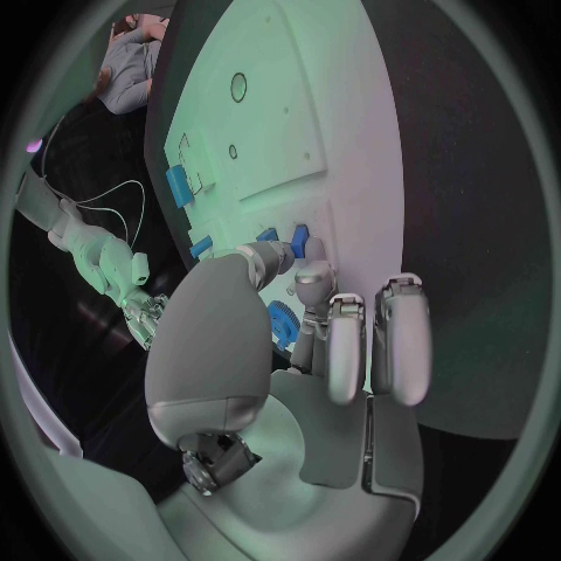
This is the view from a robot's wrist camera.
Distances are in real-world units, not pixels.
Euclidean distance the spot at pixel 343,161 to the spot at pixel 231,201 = 142 mm
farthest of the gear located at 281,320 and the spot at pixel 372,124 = the gear located at 281,320
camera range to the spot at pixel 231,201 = 186 mm
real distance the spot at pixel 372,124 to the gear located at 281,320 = 198 mm
